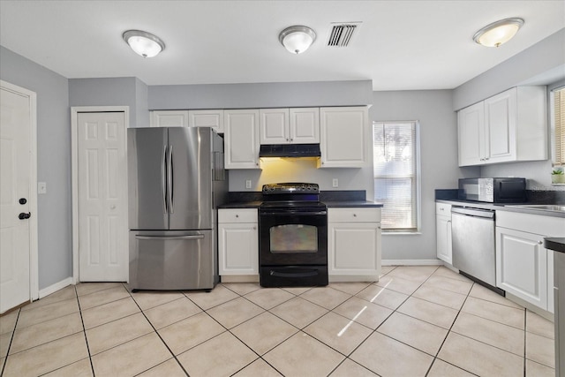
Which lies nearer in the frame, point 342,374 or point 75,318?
point 342,374

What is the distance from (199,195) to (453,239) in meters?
3.15

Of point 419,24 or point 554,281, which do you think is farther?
point 419,24

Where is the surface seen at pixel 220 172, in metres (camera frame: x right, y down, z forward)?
(-0.77, -0.20, 2.88)

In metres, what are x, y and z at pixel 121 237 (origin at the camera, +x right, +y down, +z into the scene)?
(-1.94, 0.58, 2.80)

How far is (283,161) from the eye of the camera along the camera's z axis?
3.28 metres

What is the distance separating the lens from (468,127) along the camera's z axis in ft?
10.2

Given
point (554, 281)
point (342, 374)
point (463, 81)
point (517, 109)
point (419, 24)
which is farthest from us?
point (463, 81)

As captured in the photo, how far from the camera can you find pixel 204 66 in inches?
103

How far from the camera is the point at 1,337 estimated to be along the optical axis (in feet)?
5.91

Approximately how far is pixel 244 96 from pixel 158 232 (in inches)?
76.2

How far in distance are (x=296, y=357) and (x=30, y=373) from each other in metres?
1.67

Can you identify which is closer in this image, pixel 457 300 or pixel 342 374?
pixel 342 374

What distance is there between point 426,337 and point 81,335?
264 centimetres

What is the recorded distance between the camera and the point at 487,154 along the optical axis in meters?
2.84

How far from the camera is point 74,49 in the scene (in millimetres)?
2244

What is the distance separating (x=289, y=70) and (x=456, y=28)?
1.59 m

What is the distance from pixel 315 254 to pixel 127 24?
2763mm

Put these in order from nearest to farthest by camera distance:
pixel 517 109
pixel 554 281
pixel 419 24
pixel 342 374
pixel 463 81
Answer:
pixel 554 281 < pixel 342 374 < pixel 419 24 < pixel 517 109 < pixel 463 81

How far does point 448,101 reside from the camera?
332cm

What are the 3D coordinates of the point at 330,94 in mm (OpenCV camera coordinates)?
(618, -1201, 2996)

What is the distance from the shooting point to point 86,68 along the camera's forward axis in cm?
260

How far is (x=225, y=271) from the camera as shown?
107 inches
